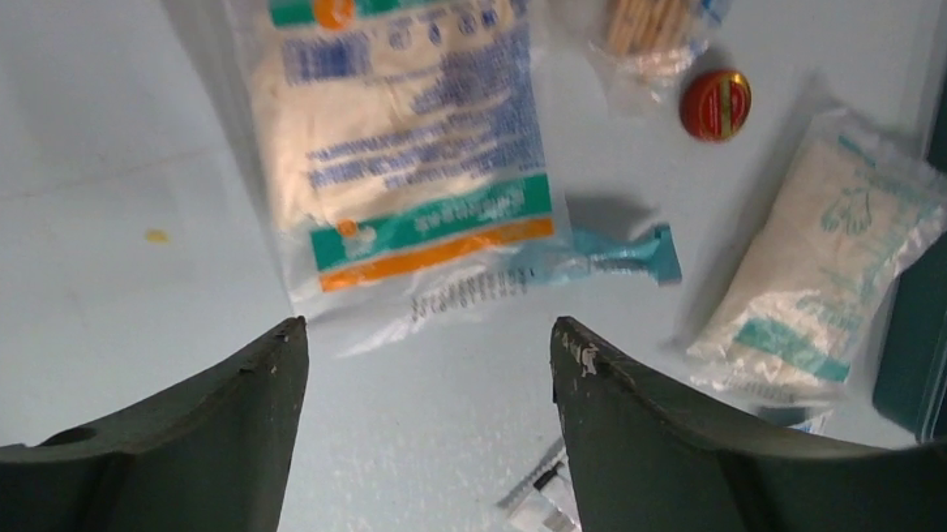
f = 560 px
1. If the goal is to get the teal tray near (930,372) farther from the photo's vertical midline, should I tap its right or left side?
left
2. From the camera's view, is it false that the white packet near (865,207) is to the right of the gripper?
no
